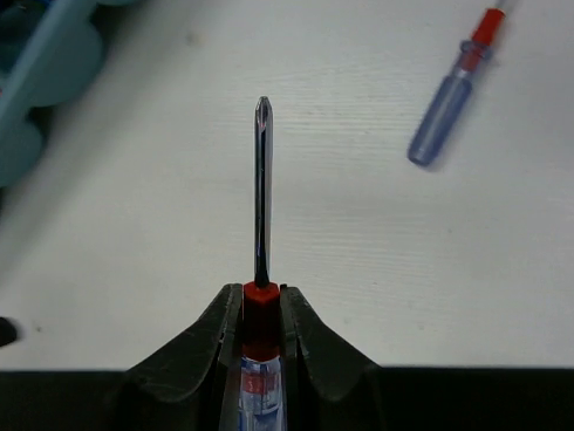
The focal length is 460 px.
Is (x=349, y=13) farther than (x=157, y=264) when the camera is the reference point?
No

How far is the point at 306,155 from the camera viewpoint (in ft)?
1.169

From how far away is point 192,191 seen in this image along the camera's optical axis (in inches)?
15.86

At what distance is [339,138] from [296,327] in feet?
0.847

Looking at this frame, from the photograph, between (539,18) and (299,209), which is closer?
(539,18)

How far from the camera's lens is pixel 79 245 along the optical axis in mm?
467

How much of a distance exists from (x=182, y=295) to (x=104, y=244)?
4.21 inches

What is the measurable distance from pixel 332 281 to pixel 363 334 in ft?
0.145

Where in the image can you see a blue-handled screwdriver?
(260,176)

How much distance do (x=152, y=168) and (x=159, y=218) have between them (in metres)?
0.047

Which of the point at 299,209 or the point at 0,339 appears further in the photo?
the point at 299,209

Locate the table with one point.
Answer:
(359, 233)

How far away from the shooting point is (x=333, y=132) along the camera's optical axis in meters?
0.347

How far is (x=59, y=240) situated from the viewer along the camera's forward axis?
480 millimetres

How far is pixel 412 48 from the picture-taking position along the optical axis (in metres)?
0.323

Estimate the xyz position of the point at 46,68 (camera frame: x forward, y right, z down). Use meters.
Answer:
(0.385, -0.206, -0.126)

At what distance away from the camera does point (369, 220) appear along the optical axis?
1.097 feet

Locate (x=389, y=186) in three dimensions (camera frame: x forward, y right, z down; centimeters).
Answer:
(32.8, 7.1, -2.0)

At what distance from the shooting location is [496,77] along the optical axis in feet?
0.985
